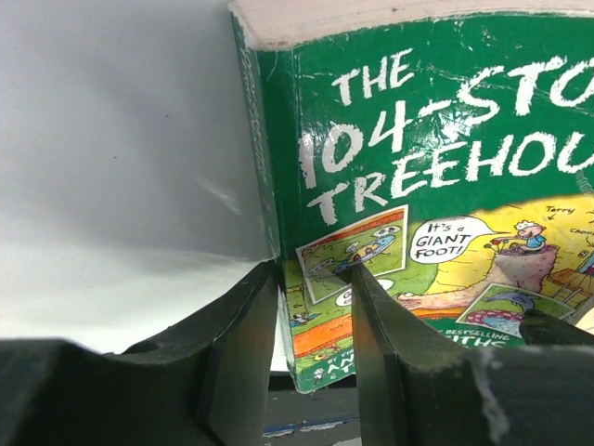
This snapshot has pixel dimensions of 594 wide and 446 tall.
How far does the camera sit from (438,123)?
0.099 m

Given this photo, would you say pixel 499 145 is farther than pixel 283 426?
No

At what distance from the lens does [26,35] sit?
8.1 cm

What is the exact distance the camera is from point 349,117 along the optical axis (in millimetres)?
92

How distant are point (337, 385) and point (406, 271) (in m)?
0.197

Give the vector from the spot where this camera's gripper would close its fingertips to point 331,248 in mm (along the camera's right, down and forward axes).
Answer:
(4, -10, -22)

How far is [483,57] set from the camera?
87mm

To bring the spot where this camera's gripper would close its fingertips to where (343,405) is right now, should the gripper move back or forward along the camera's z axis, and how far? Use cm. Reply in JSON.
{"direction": "forward", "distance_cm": 21.5}

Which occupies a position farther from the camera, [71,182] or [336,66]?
[71,182]

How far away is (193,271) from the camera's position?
14.9 cm

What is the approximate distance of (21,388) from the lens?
0.033 m

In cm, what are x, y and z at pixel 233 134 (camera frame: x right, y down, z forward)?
(-1.7, -2.4, 11.2)

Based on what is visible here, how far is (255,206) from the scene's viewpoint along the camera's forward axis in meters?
0.136

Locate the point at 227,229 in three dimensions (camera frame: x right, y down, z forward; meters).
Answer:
(-0.023, 0.002, 0.139)

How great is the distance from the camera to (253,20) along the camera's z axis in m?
0.081

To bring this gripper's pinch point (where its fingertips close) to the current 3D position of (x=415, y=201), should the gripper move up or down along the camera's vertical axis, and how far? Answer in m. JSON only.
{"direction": "up", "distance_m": 0.025}

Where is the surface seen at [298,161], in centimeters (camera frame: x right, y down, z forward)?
(0.1, -1.5, 9.7)

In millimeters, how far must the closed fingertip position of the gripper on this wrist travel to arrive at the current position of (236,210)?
38

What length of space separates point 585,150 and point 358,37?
0.075m

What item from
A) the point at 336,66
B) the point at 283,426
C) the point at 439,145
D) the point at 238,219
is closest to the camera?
the point at 336,66

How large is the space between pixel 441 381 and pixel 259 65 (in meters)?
0.065

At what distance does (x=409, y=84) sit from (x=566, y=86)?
0.041 metres

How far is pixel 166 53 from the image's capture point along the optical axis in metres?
0.091

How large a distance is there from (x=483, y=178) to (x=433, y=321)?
94mm

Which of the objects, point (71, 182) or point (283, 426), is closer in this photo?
point (71, 182)

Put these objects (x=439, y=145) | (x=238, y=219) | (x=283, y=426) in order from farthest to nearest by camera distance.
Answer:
1. (x=283, y=426)
2. (x=238, y=219)
3. (x=439, y=145)

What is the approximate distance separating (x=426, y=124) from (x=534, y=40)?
0.029 m
